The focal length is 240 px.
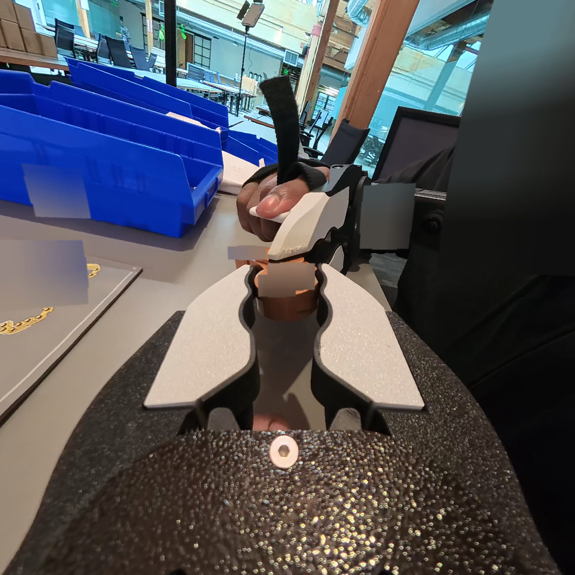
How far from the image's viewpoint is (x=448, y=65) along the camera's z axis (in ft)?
12.469

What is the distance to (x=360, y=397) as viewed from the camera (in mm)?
63

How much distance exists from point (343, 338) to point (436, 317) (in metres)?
0.260

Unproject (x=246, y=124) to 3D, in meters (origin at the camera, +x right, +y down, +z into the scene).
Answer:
(-0.362, -1.421, 2.105)

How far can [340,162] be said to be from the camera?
945mm

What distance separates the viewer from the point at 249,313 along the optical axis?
4.04 inches

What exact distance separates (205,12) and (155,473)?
287.44 inches

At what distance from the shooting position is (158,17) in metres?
4.895

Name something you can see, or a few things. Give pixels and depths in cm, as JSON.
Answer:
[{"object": "wooden post", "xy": [373, 62], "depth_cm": 131.3}, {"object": "flat grey board", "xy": [62, 326], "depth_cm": 17.8}, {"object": "dark monitor", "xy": [420, 137], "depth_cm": 76.6}, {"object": "black strap", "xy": [281, 127], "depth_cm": 14.2}, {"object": "grey table", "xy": [186, 258], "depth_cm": 28.7}]

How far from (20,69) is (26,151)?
249.8cm

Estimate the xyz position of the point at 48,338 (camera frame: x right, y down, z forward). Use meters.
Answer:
(-0.167, 0.036, 0.169)

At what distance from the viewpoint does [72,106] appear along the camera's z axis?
374 millimetres

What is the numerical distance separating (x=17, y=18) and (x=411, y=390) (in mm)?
3143

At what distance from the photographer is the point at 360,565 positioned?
0.036 m

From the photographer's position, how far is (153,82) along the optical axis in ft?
2.201

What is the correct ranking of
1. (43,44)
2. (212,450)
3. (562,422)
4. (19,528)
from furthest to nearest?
1. (43,44)
2. (562,422)
3. (19,528)
4. (212,450)

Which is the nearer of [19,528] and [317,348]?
[317,348]

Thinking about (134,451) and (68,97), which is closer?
(134,451)
